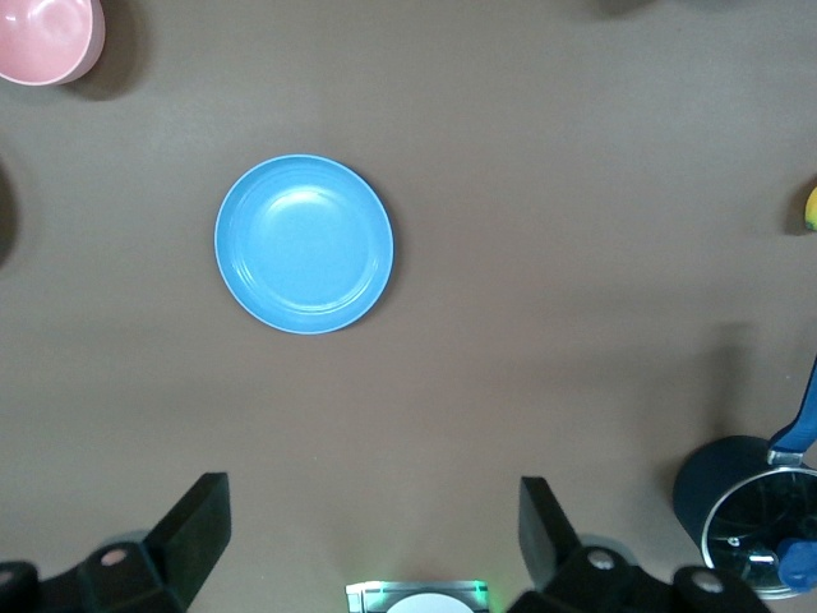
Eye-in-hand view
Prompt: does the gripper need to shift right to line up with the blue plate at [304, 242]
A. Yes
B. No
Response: B

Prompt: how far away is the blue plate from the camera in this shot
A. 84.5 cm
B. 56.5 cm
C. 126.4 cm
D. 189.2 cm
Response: B

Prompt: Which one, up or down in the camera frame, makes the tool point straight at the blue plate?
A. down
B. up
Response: B

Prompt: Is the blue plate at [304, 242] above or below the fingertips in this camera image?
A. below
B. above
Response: B

